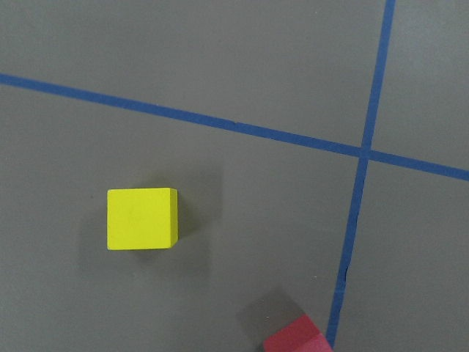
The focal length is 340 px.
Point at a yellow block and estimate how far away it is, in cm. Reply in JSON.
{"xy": [143, 218], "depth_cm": 27.4}
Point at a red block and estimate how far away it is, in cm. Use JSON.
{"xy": [297, 341], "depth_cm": 29.5}
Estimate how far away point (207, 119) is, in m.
0.332
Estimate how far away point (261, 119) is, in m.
0.334
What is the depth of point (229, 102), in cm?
33.4
